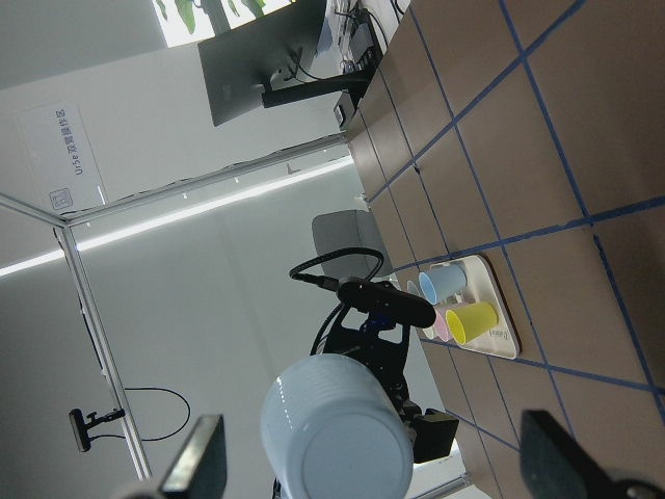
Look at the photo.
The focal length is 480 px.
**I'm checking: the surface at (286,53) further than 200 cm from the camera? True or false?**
False.

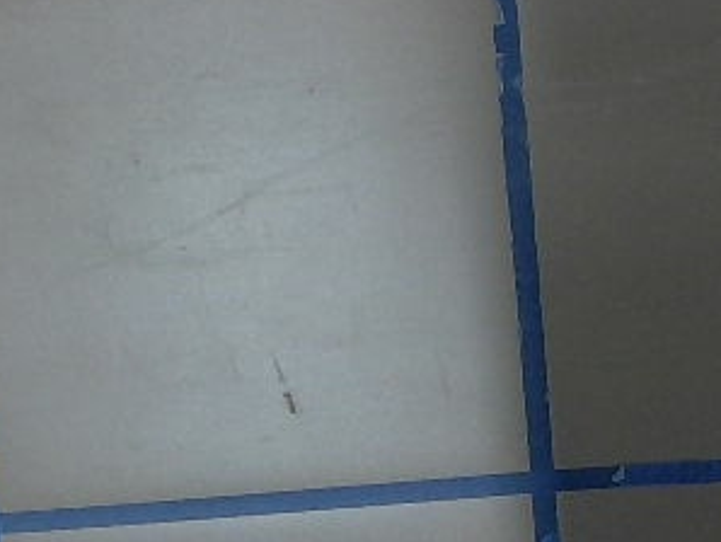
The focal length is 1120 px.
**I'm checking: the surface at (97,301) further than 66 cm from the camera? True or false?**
False.

